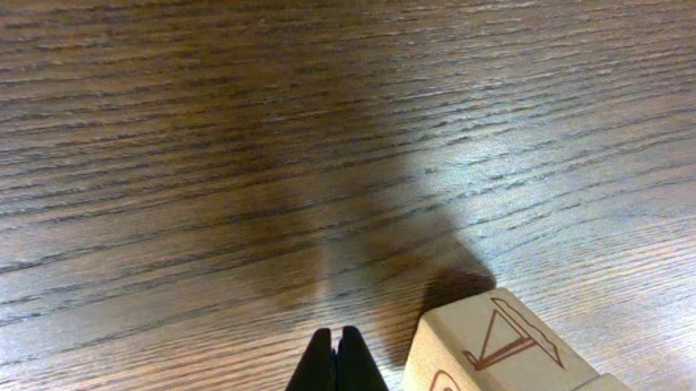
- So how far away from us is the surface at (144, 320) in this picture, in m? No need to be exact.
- Approx. 0.09m.
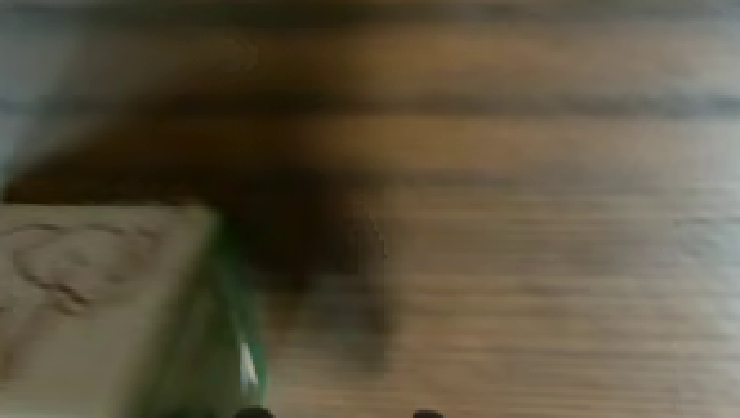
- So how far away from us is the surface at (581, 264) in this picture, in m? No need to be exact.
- Approx. 0.09m.
